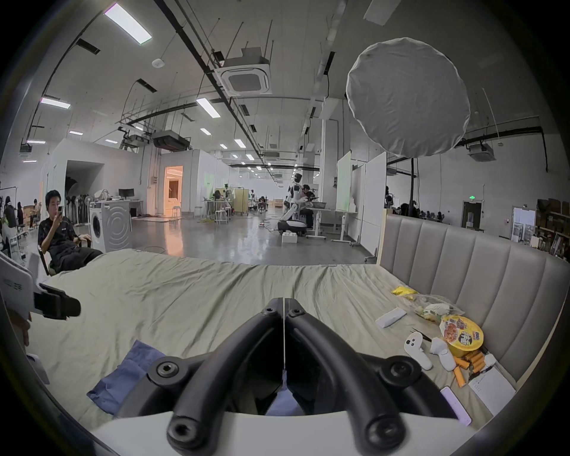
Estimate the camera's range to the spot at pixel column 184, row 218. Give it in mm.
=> 5751 millimeters.
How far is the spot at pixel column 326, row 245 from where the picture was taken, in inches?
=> 133 inches.
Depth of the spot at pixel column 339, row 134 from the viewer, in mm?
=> 5267 millimeters.
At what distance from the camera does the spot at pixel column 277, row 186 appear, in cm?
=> 691 centimeters.
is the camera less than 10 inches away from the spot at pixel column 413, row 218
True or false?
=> False.
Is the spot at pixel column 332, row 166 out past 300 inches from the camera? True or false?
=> False.
